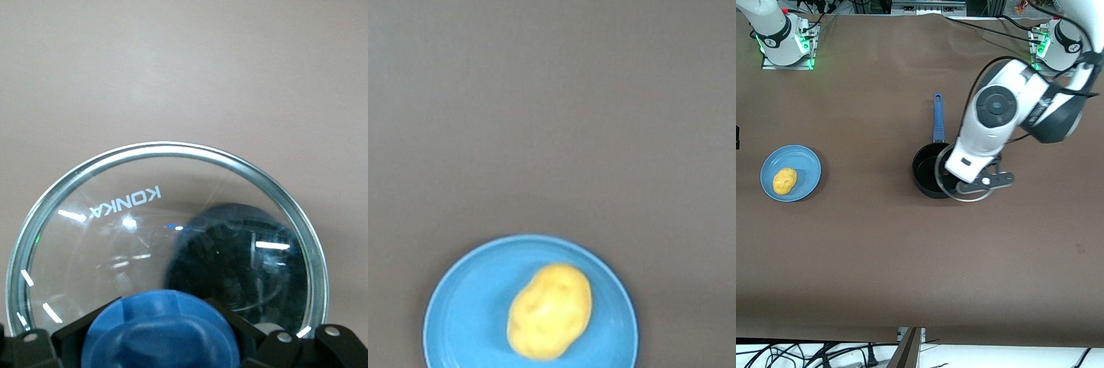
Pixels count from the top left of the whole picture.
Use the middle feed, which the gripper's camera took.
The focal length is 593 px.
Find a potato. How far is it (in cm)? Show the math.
Pixel: (550, 309)
Endpoints: (517, 352), (584, 274)
Apparent size = sqrt((584 - 517)^2 + (352 - 274)^2) = 103 px
Physical size: about 9.2 cm
Depth = focal length * physical size / apparent size = 593 * 9.2 / 103 = 53.0 cm
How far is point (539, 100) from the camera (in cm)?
53.3
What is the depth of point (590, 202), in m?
0.55
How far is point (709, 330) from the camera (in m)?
0.56
